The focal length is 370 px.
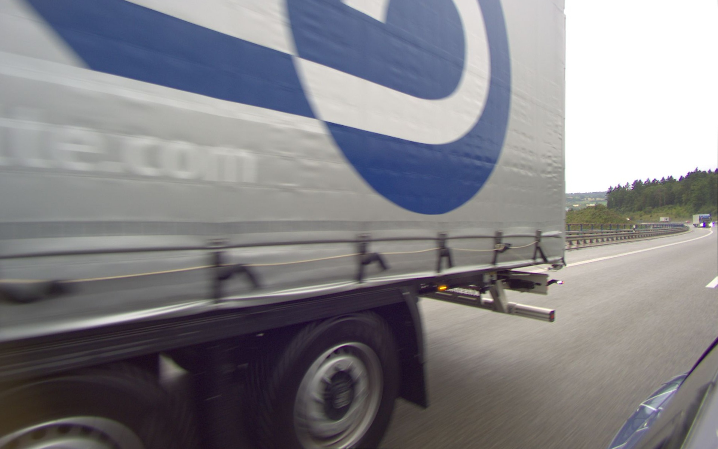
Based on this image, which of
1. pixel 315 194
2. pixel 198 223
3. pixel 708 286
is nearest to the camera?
pixel 198 223

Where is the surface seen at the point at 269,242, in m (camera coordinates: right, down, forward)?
(-0.39, 0.10, 1.68)

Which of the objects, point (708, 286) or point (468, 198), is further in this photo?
point (708, 286)

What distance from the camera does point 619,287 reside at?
8.34 metres

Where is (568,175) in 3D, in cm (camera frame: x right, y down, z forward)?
(227, -46, 393)

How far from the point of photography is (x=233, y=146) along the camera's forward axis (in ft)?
5.21

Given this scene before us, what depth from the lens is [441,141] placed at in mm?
2300

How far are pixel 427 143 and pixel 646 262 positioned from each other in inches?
610

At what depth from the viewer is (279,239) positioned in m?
1.72

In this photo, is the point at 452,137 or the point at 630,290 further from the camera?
the point at 630,290

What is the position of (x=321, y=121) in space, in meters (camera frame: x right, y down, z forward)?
(-0.16, -0.45, 1.74)

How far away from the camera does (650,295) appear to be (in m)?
7.61

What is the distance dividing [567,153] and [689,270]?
11.2m

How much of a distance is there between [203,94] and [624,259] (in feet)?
56.7

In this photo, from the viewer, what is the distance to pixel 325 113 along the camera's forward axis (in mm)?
1773

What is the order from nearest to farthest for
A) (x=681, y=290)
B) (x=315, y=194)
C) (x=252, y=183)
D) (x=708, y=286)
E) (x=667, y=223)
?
1. (x=252, y=183)
2. (x=315, y=194)
3. (x=681, y=290)
4. (x=708, y=286)
5. (x=667, y=223)

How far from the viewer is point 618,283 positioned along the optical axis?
9144 mm

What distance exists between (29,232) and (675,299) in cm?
945

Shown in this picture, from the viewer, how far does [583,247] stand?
2124 cm

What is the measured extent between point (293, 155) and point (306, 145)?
220 mm

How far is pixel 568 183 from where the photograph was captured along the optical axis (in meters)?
3.91

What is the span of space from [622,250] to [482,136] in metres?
20.9

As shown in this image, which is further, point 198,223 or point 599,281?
point 599,281
